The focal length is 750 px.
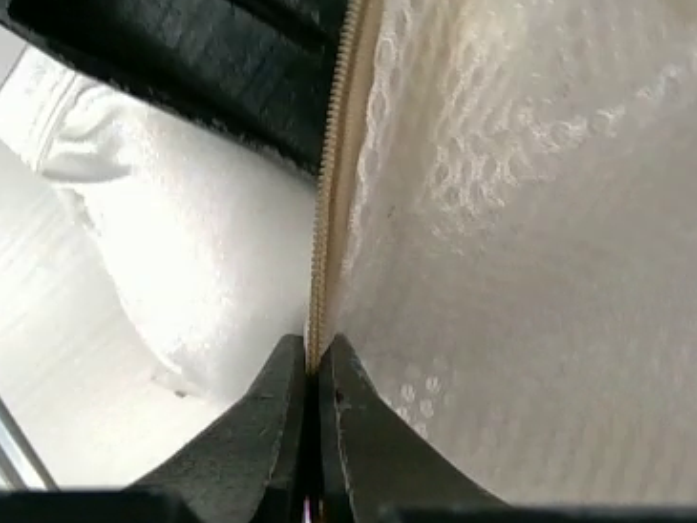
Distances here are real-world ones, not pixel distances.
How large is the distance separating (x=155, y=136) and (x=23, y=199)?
17.8 centimetres

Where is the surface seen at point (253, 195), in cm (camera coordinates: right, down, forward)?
(-1.9, -1.3, 15.0)

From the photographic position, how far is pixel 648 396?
0.186 meters

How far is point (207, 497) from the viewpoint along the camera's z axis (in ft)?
0.243

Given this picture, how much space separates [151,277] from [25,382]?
7.54 inches

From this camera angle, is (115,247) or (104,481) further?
(104,481)

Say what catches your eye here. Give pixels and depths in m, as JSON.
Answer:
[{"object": "white bra", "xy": [174, 254], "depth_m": 0.157}]

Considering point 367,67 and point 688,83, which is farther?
point 688,83

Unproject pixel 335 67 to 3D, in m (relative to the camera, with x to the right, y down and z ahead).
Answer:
(-0.002, -0.034, 0.132)

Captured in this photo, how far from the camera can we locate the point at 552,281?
0.553ft

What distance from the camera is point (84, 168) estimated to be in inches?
6.23

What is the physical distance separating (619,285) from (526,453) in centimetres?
4.5

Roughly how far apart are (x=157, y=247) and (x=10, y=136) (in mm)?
42

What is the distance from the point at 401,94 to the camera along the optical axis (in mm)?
136

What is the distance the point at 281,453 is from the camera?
89 millimetres

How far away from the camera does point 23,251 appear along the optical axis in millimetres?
307

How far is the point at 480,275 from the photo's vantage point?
0.160 metres

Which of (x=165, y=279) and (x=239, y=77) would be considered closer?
(x=239, y=77)
